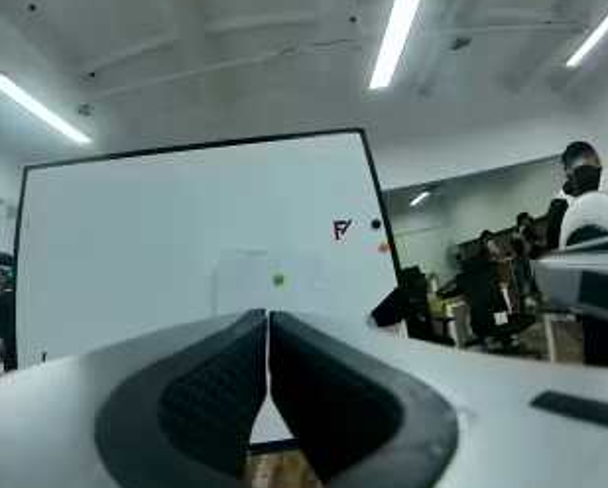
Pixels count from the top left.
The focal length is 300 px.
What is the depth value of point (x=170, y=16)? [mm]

Looks like 2088 millimetres.

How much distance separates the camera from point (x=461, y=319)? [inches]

Point (x=461, y=319) sits about 136.5 inches away.

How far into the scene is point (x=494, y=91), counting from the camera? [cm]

Around 420.9 centimetres.

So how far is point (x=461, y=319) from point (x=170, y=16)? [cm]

I'd say 458.7 centimetres.

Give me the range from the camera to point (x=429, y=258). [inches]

Depth: 177.5 inches.

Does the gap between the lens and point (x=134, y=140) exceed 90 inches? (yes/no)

yes

